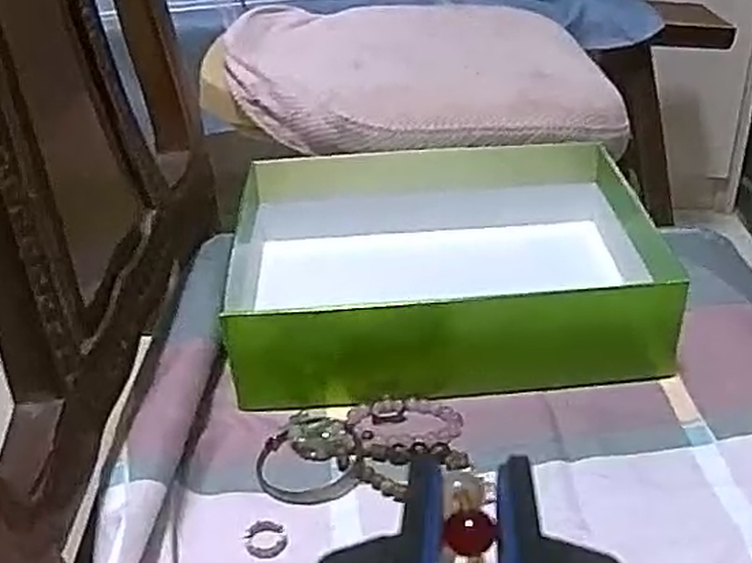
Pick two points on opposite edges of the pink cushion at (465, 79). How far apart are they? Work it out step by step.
Physical size ≈ 37.1 cm
Endpoints: (225, 79), (606, 79)
Size in pixels = 606 − 225 = 381 px
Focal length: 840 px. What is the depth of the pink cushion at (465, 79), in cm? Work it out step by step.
Distance from the camera = focal length × physical size / size in pixels = 840 × 37.1 / 381 = 81.8 cm
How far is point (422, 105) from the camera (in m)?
0.71
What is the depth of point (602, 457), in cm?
46.4
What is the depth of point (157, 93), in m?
0.56
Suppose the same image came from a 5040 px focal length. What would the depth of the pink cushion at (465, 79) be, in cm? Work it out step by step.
Distance from the camera = focal length × physical size / size in pixels = 5040 × 37.1 / 381 = 490.8 cm
